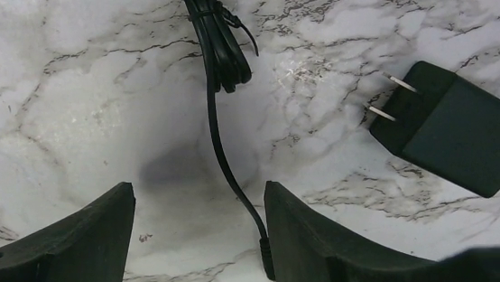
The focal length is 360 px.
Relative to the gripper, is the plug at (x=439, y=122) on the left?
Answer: No
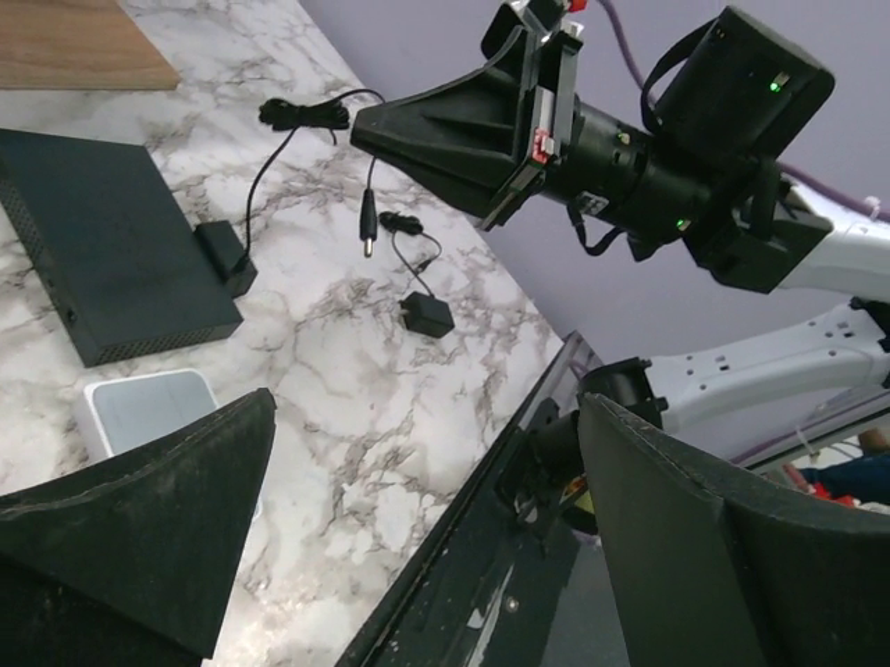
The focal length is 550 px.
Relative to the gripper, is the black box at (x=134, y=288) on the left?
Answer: Yes
